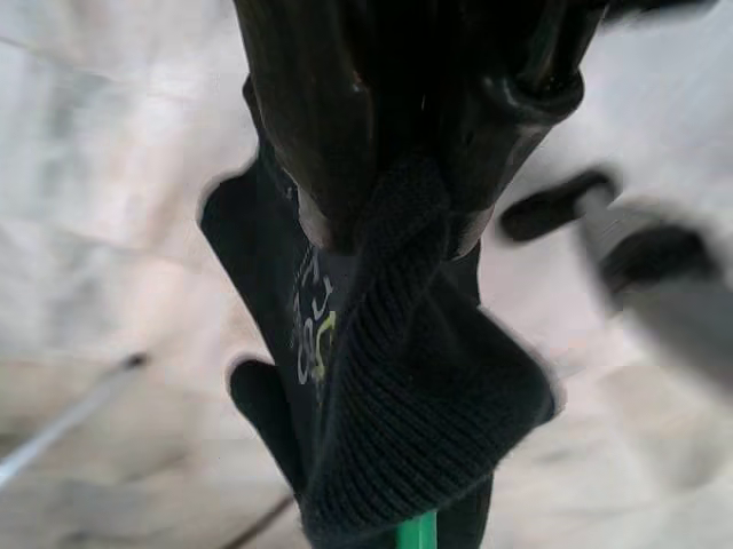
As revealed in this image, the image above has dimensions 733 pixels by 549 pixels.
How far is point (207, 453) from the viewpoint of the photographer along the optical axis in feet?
3.116

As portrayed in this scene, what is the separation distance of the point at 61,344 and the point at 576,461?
1.050 metres

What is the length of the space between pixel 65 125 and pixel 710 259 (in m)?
0.882

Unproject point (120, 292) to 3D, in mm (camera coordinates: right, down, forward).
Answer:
(-453, 17, 846)

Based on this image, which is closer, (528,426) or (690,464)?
(528,426)

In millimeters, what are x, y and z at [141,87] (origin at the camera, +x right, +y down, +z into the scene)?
(-343, -301, 698)

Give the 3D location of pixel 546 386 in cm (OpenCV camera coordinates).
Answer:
(2.8, 1.6, 7.1)

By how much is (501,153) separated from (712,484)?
1.166 m

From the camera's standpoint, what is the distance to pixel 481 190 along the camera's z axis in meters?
0.066

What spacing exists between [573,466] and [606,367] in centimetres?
23.7

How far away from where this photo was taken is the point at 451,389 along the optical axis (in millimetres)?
62

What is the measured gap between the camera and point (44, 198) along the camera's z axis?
80.6 centimetres

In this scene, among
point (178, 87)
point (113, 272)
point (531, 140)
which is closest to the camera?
point (531, 140)

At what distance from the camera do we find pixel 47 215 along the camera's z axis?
2.676ft

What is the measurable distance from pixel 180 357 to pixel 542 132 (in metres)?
0.914

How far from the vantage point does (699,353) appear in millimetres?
307

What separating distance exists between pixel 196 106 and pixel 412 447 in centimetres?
75.7

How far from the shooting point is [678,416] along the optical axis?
2.804 ft

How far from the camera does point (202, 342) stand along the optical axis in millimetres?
864

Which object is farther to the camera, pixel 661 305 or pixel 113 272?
pixel 113 272

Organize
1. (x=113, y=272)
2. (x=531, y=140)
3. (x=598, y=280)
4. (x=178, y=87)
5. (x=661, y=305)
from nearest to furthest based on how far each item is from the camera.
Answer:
(x=531, y=140) < (x=661, y=305) < (x=598, y=280) < (x=178, y=87) < (x=113, y=272)

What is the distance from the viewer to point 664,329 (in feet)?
1.099

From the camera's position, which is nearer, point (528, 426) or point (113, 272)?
point (528, 426)
